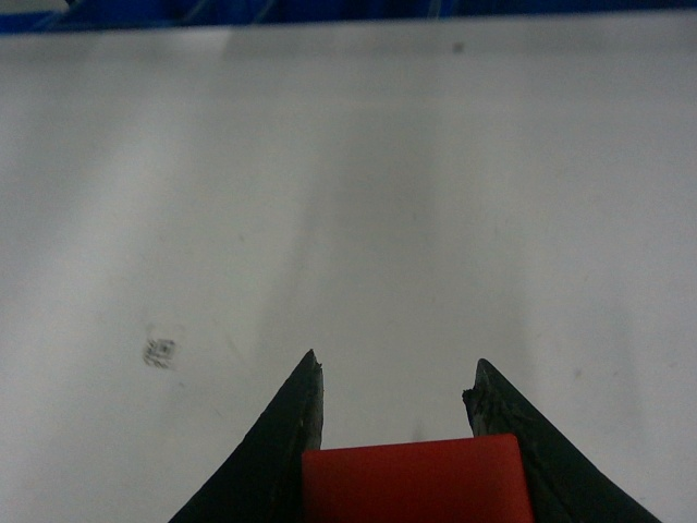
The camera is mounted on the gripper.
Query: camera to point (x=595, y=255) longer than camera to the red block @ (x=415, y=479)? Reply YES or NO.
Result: YES
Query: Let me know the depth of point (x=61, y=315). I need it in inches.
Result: 8.5 inches
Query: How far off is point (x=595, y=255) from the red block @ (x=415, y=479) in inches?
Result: 6.6 inches
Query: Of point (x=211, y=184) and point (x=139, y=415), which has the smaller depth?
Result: Point (x=139, y=415)
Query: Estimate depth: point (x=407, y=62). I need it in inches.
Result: 10.7 inches
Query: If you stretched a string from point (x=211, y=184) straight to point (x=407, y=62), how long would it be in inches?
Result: 5.6 inches
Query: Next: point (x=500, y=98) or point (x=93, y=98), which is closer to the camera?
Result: Point (x=500, y=98)
